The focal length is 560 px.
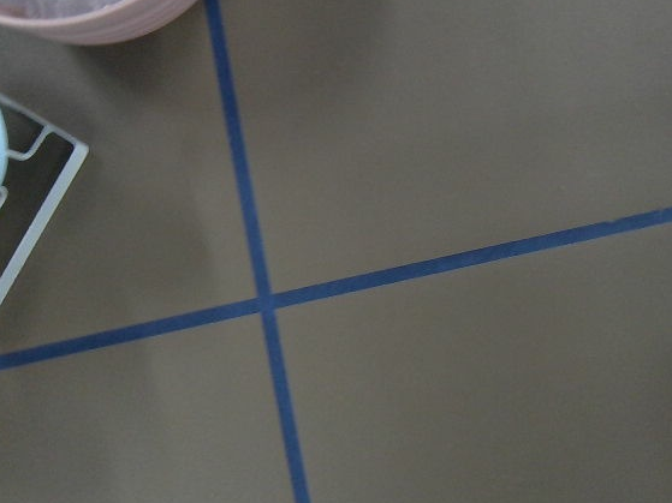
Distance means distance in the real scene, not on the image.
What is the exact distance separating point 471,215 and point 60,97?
0.936 feet

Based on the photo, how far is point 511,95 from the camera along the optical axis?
0.371 m

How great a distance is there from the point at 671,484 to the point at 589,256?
0.523 feet

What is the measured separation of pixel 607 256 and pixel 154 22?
1.052 ft

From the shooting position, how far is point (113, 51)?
38.2cm

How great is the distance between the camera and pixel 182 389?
37.1 centimetres

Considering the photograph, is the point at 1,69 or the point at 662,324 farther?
the point at 1,69

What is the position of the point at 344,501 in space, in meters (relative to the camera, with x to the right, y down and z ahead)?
(0.006, 0.164, 0.364)

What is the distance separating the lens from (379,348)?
367 mm

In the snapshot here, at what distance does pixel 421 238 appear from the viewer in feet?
1.212

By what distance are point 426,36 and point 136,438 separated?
32.9 centimetres

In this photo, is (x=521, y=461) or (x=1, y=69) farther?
(x=1, y=69)

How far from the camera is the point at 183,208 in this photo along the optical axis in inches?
14.81

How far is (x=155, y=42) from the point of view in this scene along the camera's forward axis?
38.1 cm

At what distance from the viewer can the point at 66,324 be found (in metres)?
0.376

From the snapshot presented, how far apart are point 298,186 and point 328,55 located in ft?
0.296

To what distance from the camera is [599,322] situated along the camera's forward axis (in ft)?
1.188

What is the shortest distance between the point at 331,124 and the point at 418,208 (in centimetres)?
8.1

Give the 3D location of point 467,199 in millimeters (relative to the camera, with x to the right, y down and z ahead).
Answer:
(87, -34, 369)

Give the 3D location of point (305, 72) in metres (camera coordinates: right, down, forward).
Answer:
(-0.020, -0.120, 0.377)
